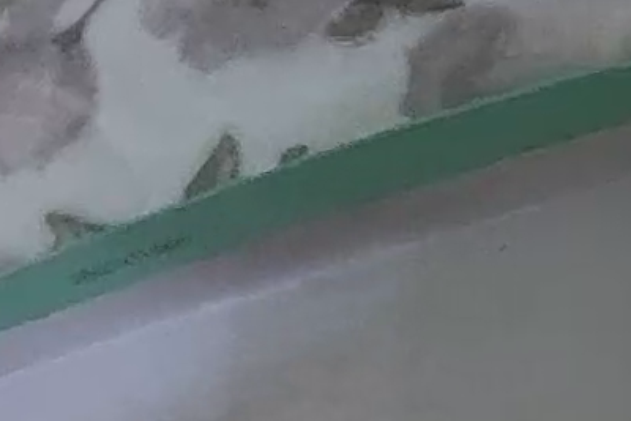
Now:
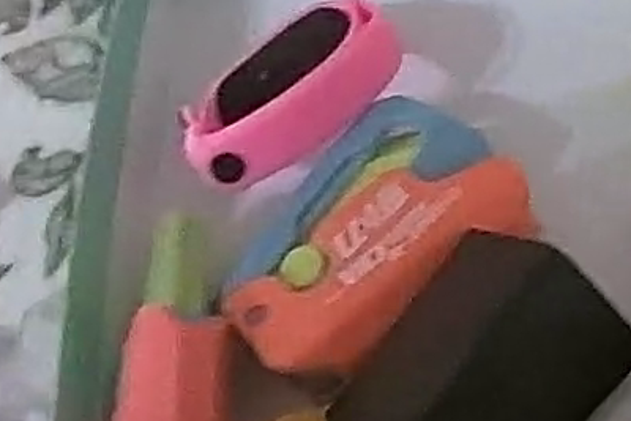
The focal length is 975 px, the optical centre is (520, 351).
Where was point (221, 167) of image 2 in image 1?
out of view
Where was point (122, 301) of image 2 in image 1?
out of view
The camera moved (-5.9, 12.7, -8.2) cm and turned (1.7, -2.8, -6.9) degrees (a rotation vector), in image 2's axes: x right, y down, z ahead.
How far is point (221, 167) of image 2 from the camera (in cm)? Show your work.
In image 1: out of view, so can't triangulate
Depth by eye ≈ 22.1 cm
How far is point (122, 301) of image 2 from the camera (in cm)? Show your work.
In image 1: out of view, so can't triangulate
Depth by eye ≈ 22.5 cm
